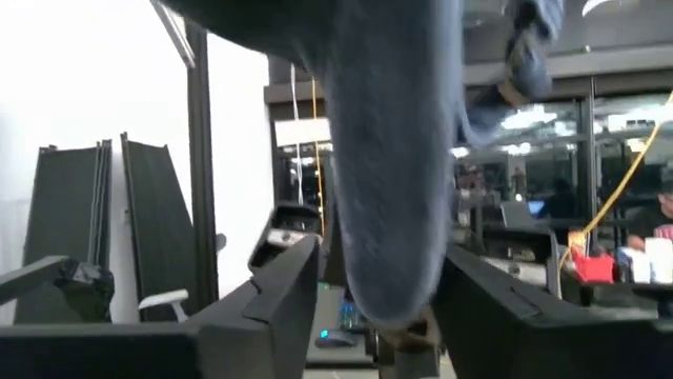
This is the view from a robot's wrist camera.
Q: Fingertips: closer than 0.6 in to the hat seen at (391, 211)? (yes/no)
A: No
